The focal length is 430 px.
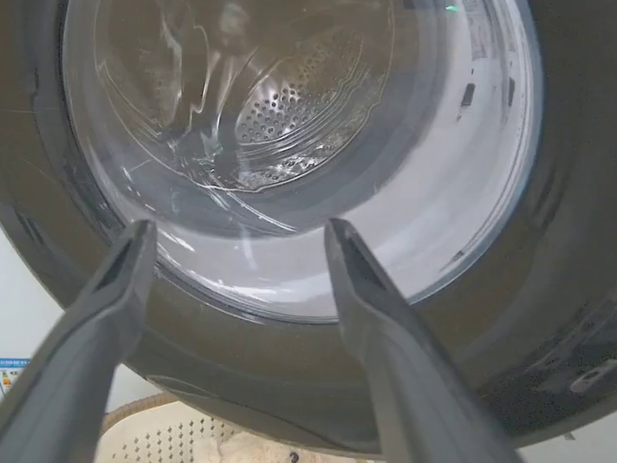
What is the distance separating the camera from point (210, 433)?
0.497 m

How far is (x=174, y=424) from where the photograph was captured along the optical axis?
1.557ft

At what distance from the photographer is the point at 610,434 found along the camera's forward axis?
0.720 m

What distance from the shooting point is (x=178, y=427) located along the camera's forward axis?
1.574 ft
